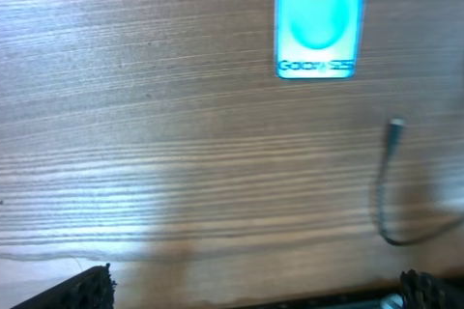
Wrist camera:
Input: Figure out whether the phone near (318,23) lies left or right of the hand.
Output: Right.
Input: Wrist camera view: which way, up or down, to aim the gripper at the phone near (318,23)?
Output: Up.
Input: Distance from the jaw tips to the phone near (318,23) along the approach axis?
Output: 22 cm.
